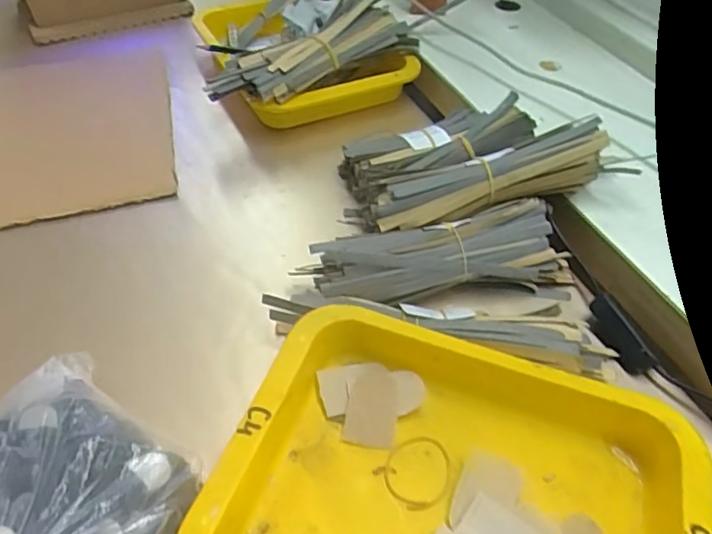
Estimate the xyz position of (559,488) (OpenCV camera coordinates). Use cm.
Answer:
(12.4, 13.5, 33.8)

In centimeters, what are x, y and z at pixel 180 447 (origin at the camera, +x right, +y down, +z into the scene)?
(-10.7, 10.9, 33.6)

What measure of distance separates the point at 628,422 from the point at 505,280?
0.133 metres

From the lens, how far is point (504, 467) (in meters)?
0.328

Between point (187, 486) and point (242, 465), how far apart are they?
0.034 metres

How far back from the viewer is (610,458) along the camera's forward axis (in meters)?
0.351

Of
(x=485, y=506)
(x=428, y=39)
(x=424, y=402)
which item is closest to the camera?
(x=485, y=506)

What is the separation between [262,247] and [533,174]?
229 millimetres

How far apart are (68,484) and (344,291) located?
8.03 inches

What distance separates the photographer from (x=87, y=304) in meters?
0.452

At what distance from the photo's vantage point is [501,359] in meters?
0.355

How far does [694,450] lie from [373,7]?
0.492 metres

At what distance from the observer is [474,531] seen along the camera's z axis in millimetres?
301

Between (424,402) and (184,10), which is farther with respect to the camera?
(184,10)

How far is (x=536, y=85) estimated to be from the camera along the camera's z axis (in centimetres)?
62.2

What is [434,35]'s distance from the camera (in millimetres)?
633

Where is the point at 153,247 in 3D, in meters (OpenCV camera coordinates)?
(-0.176, -0.017, 0.480)

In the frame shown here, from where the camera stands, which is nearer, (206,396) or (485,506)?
(485,506)

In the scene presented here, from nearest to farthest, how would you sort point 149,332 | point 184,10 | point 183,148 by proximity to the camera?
point 149,332, point 183,148, point 184,10

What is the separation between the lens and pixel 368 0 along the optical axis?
57.3 cm

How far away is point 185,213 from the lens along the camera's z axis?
1.637 ft

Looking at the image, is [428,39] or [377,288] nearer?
[377,288]

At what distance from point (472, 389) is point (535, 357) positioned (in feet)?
0.153
